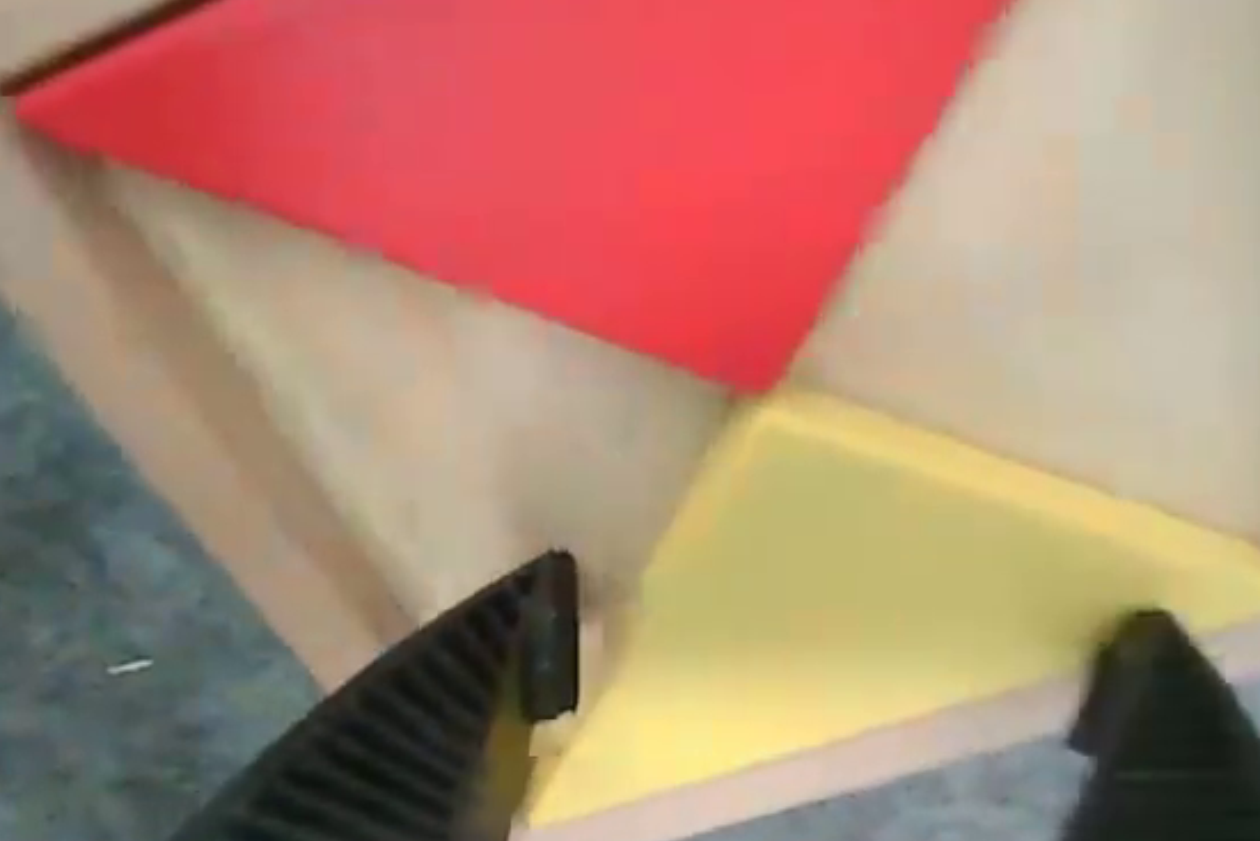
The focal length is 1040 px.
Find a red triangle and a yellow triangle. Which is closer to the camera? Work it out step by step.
Red triangle: at (621, 106), depth ≈ 9.4 cm
Yellow triangle: at (860, 574), depth ≈ 12.1 cm
Comparison: 9.4 < 12.1
Closer: red triangle
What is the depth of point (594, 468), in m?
0.120
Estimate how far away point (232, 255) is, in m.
0.106
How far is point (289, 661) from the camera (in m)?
0.135
